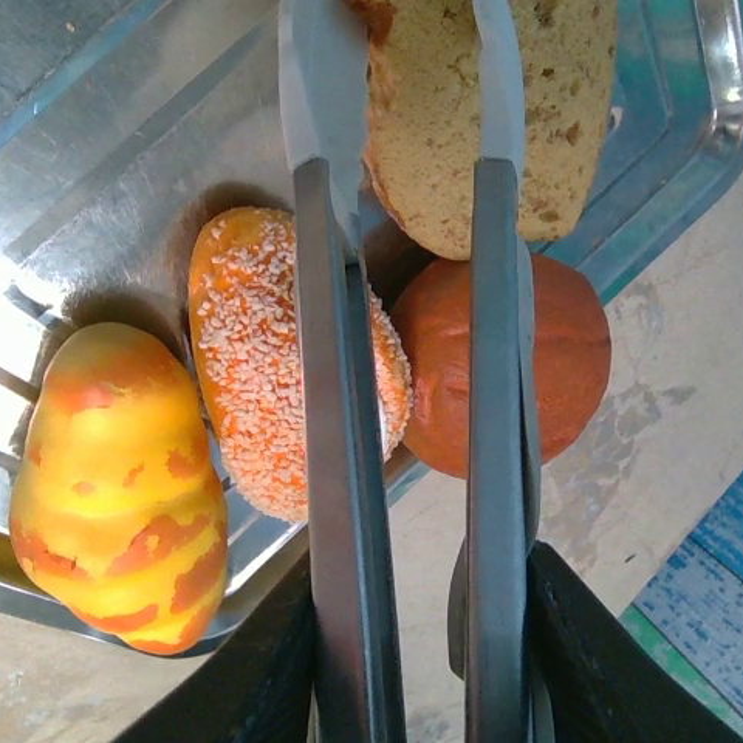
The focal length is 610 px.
If a pointer moved straight across the picture from left to right, would it pass the yellow roll seen at (118, 482) before the sprinkled roll seen at (249, 356)?
Yes.
If the sprinkled roll seen at (249, 356) slides right in the image, does the sideways gap between it and the yellow roll seen at (118, 482) get smaller?
No.
Should a hand pushing the brown bun seen at (567, 362) toward the gripper rest on its left side, camera's view?
No.
